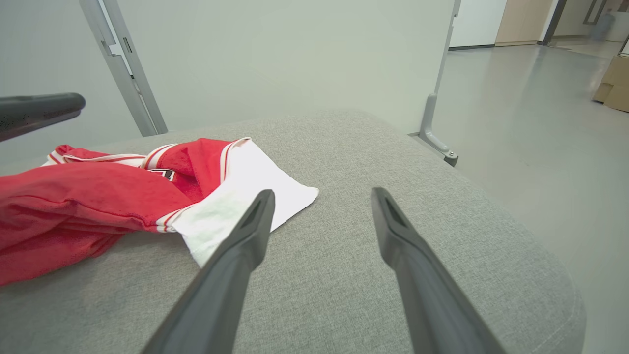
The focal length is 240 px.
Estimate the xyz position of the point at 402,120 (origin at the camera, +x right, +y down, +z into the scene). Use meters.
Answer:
(0.356, -0.230, 0.974)

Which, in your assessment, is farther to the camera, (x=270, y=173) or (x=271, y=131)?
(x=271, y=131)

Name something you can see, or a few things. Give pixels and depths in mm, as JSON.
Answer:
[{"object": "garment", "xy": [245, 191], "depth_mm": 250}]

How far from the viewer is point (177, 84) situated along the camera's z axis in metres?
0.68

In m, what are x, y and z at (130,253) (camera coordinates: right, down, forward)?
(-0.165, 0.069, 0.214)

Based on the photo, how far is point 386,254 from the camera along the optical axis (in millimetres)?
86

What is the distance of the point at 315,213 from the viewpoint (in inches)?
9.92

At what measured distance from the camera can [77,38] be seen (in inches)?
21.39

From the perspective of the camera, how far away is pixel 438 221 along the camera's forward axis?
24.7cm

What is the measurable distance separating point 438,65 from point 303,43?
1.675ft

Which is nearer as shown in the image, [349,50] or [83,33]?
[83,33]

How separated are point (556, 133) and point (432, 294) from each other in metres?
1.66

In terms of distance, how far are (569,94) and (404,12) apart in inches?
69.05

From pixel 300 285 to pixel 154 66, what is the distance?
717 millimetres

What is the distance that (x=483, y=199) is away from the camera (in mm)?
278

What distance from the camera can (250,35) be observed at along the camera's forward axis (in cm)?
65.9

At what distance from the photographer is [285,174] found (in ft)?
0.96

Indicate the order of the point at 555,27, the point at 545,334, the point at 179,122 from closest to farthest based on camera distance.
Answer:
the point at 545,334 < the point at 179,122 < the point at 555,27
